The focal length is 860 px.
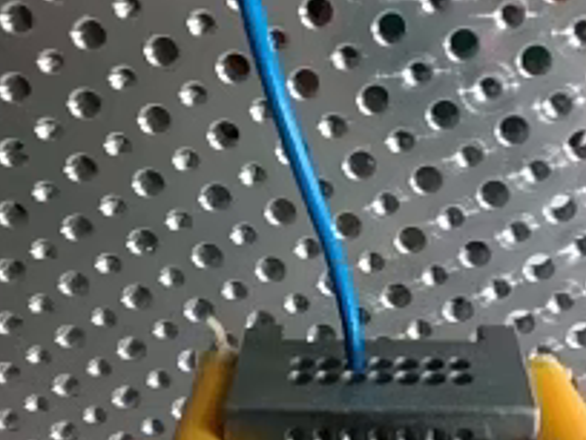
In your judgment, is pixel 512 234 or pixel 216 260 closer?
pixel 512 234

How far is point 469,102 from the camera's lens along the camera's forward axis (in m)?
0.238

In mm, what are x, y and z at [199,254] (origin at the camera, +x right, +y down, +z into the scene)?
(-29, 11, 274)

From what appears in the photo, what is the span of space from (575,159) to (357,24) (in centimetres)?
7.2

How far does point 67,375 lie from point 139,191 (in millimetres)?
75

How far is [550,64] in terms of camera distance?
23.2 cm

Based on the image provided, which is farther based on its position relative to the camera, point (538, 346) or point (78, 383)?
point (78, 383)

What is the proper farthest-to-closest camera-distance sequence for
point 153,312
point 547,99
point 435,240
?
point 153,312, point 435,240, point 547,99

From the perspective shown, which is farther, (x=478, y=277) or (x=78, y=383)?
(x=78, y=383)

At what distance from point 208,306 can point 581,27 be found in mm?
141

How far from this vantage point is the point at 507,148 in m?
0.242

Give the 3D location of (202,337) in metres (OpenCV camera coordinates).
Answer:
(-0.029, 0.038, 0.284)

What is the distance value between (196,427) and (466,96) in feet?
0.488

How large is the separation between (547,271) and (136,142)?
0.421 feet

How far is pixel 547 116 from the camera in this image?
0.237 metres

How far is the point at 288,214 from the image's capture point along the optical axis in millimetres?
265

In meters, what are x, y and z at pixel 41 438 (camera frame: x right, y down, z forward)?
(-0.088, 0.077, 0.311)

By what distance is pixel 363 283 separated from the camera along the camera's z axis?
0.877 ft

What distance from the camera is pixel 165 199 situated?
26.5 centimetres

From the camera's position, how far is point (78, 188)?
0.876 ft

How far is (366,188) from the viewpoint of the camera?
0.835 feet

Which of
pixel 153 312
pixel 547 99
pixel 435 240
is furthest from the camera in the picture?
pixel 153 312

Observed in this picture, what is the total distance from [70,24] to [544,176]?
139mm
